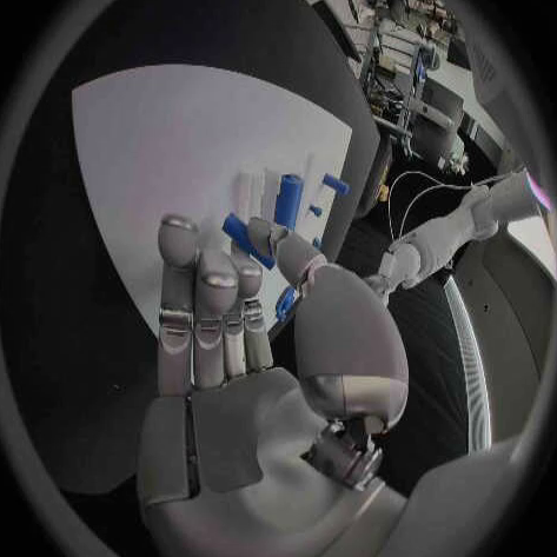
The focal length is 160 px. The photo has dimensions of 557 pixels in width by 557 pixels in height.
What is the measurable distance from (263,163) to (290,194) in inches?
1.50

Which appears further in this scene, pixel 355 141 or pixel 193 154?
pixel 355 141

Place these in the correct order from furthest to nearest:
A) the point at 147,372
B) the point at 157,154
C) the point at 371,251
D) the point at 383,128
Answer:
1. the point at 371,251
2. the point at 383,128
3. the point at 147,372
4. the point at 157,154

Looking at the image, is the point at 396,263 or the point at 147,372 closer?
the point at 147,372

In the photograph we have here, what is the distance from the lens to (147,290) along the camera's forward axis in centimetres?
10.5

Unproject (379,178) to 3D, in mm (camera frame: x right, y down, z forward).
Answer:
(937, -733, 1179)

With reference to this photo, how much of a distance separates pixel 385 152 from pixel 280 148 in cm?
151.6

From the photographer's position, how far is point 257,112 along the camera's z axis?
10.8 centimetres

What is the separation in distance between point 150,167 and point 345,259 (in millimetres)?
1750

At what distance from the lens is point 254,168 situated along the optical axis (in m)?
0.138

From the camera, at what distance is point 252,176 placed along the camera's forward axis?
0.139 meters

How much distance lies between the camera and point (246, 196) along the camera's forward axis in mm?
143

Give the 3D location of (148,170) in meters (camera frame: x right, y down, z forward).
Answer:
(-0.081, -0.055, 0.070)

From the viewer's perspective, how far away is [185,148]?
0.271 ft

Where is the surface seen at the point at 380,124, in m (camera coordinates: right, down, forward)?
(0.738, -0.874, 0.786)

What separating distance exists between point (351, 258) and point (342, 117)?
1635 millimetres

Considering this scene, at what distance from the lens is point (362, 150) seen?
368 mm

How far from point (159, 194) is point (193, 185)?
1.06 inches

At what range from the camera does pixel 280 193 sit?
0.158m

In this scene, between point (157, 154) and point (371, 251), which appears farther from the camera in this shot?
point (371, 251)

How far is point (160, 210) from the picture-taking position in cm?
8.9

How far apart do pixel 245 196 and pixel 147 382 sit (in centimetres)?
21.7

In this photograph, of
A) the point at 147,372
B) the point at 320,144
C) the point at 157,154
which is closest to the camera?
the point at 157,154
